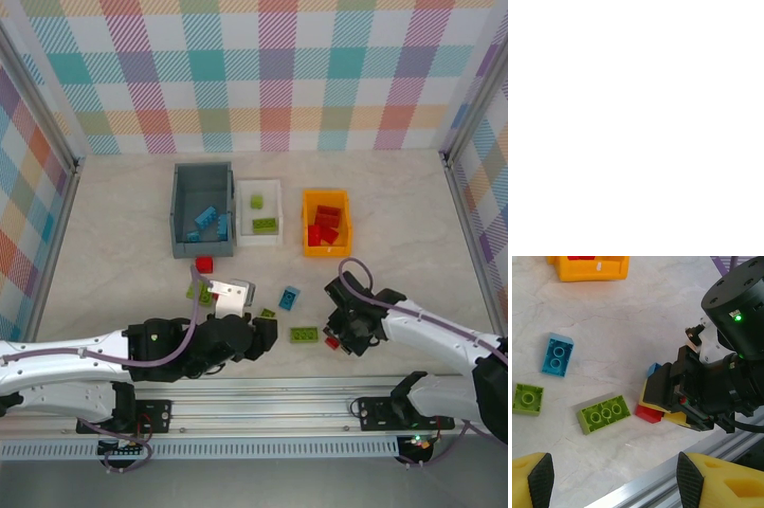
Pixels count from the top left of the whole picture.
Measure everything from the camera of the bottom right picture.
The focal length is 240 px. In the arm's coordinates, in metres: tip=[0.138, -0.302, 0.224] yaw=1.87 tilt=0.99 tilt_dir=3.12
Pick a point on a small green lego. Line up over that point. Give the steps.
Small green lego: pixel (527, 399)
Spot straight below the gripper: (532, 484)
Error right in the image ≈ -0.021 m
Error up in the image ≈ 0.090 m
Image right, in the arm's axes = (cos(yaw), sin(yaw)) = (cos(1.87), sin(1.87)) = (-0.295, 0.956)
Image up, in the arm's axes = (-sin(yaw), cos(yaw)) = (-0.956, -0.295)
Move = error right × image right + error up × image up = -0.021 × (-0.295, 0.956) + 0.090 × (-0.956, -0.295) = (-0.080, -0.047) m
Target = tip + move = (0.138, -0.302) + (-0.080, -0.047) = (0.058, -0.349) m
Length of the move = √((-0.080)² + (-0.047)²) = 0.093 m
Lined up to begin with (within 0.02 m)? 0.093 ≥ 0.02, so no
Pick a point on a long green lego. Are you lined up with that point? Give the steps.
Long green lego: pixel (603, 413)
Spot straight below the gripper: (532, 484)
Error right in the image ≈ 0.076 m
Error up in the image ≈ 0.086 m
Image right, in the arm's axes = (cos(yaw), sin(yaw)) = (cos(1.87), sin(1.87)) = (-0.295, 0.956)
Image up, in the arm's axes = (-sin(yaw), cos(yaw)) = (-0.956, -0.295)
Move = error right × image right + error up × image up = 0.076 × (-0.295, 0.956) + 0.086 × (-0.956, -0.295) = (-0.105, 0.047) m
Target = tip + move = (0.138, -0.302) + (-0.105, 0.047) = (0.033, -0.255) m
Length of the move = √((-0.105)² + 0.047²) = 0.115 m
Lined up (within 0.02 m)? 0.115 ≥ 0.02, so no
